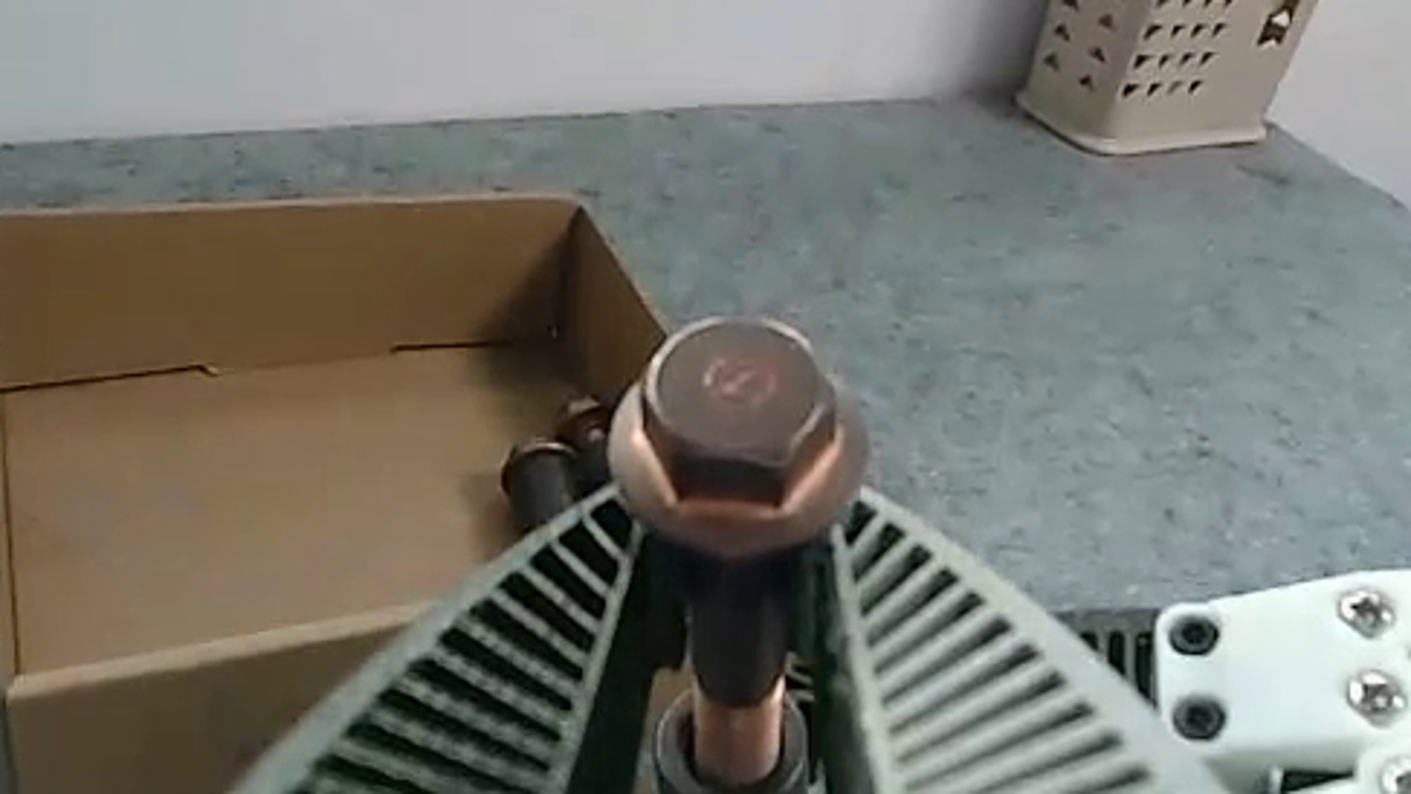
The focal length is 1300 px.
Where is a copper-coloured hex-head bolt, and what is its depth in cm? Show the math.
Pixel: (737, 439)
Edge pixels: (664, 349), (804, 541)
Size in the image = √((804 − 664)² + (541 − 349)²) = 238 px
Physical size ≈ 1.9 cm
Depth = focal length × physical size / size in the image = 1300 × 1.9 / 238 = 10.4 cm
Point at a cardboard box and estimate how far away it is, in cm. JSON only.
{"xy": [247, 415], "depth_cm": 35.8}
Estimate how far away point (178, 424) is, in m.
0.35
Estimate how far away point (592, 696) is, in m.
0.10
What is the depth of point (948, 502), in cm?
39.2
